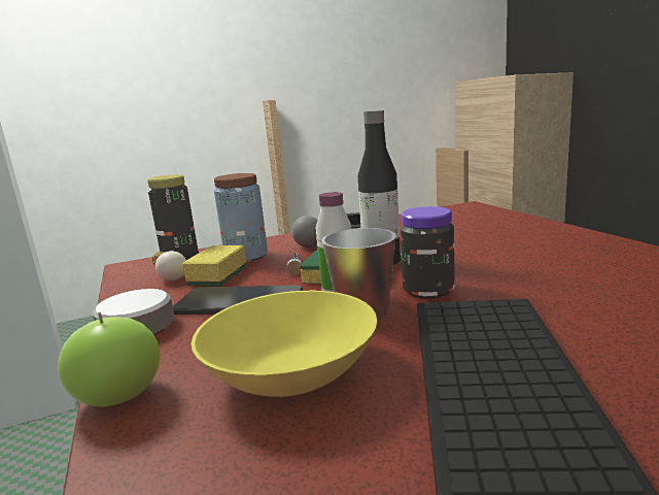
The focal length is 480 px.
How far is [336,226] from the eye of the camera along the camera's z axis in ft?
1.95

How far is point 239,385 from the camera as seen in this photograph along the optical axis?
39.3 cm

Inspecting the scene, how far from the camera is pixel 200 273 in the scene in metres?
0.72

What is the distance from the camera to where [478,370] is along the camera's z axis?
0.41 meters

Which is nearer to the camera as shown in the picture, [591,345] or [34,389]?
[591,345]

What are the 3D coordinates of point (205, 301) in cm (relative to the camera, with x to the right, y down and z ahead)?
(-16.1, 7.1, 64.0)

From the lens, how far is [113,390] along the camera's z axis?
41.5 cm

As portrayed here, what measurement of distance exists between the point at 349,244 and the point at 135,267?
43.2 cm

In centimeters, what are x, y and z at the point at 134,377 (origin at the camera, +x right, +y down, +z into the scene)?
(-16.5, 11.1, 42.2)

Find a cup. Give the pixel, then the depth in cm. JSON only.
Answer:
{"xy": [361, 265], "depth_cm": 52.3}

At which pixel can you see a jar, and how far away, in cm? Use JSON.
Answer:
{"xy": [172, 215], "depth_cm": 79.9}

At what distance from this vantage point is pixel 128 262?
87.5cm

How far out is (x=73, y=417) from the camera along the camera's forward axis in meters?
1.92

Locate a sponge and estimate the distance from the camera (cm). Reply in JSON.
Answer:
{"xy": [214, 265], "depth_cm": 70.6}

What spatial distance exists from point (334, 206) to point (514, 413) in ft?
1.09

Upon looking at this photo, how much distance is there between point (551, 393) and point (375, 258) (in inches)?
8.93

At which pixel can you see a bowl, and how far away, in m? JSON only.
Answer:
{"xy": [285, 341], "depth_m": 0.511}

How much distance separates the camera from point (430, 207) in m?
0.62

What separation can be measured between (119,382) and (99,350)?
32mm

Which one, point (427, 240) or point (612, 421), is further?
point (427, 240)
